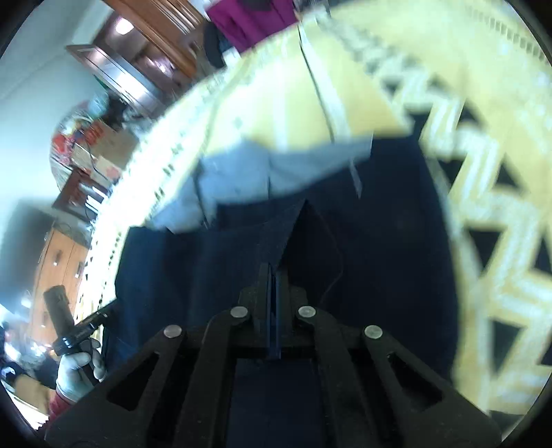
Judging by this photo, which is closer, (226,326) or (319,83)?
(226,326)

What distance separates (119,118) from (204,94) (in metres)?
1.490

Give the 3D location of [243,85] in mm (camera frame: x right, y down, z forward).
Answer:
(-79, -367, 495)

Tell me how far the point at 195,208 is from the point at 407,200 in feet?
0.864

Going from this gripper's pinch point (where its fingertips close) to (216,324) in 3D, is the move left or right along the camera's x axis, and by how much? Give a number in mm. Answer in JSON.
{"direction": "left", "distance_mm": 22}

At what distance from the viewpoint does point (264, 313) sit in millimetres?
83

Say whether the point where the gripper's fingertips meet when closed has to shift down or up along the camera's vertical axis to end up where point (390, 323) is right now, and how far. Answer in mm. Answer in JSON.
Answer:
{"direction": "down", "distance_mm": 30}

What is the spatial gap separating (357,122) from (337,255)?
0.543 ft

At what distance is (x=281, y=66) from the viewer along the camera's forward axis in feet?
1.419

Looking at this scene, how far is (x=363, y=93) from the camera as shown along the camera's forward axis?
0.759ft

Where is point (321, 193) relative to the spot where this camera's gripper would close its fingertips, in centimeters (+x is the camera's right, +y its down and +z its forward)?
(4.3, -6.1, 6.0)

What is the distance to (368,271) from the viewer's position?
0.134 m

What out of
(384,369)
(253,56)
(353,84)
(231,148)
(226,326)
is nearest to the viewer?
(384,369)

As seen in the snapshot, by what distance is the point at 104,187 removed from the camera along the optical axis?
1353mm

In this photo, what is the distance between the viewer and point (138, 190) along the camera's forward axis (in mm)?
566

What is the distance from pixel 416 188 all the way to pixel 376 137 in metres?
0.074

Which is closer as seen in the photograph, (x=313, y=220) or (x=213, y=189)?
(x=313, y=220)

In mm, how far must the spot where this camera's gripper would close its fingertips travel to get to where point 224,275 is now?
84

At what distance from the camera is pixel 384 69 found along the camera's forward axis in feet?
0.746

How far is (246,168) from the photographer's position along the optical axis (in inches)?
10.99

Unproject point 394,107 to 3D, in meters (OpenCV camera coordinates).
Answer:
(0.142, -0.132, 0.193)

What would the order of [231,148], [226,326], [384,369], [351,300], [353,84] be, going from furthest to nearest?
[231,148] > [353,84] > [351,300] > [226,326] > [384,369]

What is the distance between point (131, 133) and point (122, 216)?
1.559 meters

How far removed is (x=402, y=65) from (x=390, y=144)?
18.4 centimetres

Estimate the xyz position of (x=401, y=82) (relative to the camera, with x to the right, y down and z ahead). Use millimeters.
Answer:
(173, -185, 200)

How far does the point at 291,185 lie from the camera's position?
0.225 meters
